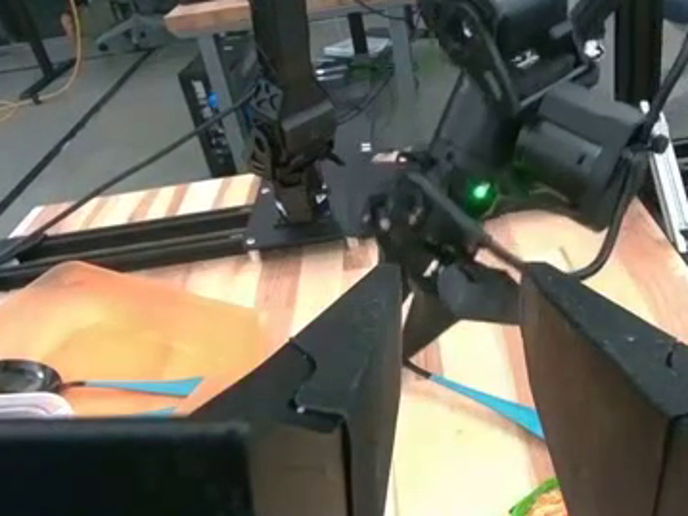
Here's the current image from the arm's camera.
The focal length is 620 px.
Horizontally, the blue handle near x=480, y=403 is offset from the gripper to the right.
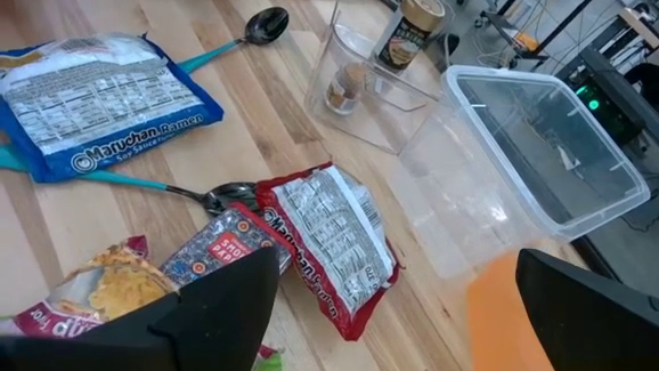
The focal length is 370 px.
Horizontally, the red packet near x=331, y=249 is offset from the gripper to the left.
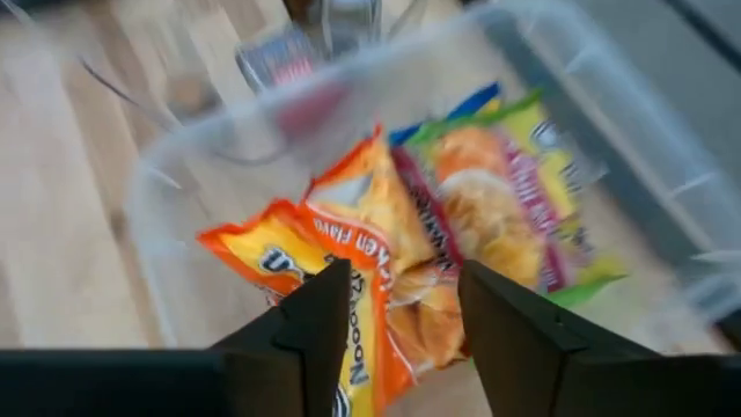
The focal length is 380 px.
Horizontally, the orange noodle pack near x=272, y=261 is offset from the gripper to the left.
